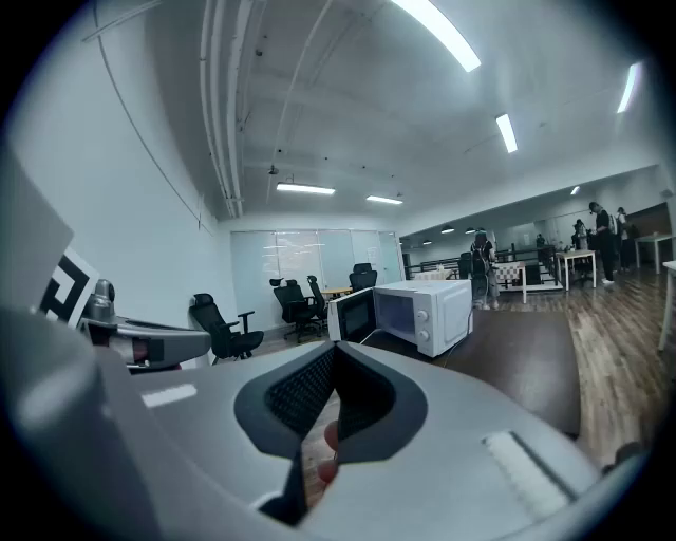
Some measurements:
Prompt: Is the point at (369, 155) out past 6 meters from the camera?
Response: no

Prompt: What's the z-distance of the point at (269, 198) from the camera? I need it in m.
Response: 3.714 meters

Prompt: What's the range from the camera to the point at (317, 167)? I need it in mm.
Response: 3362 millimeters

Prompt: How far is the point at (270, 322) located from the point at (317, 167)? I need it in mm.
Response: 3770 millimeters

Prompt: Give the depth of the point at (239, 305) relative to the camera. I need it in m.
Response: 3.162 meters

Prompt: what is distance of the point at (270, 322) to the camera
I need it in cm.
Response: 344.2 centimeters

